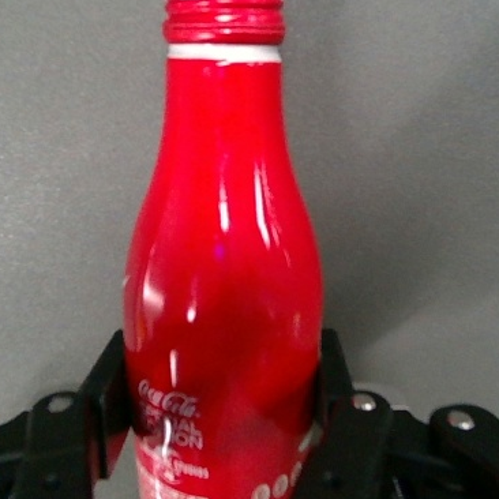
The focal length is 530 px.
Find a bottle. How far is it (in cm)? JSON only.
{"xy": [222, 277], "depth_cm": 10.3}
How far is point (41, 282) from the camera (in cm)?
16.6
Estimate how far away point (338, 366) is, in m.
0.125
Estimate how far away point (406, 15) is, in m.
0.147
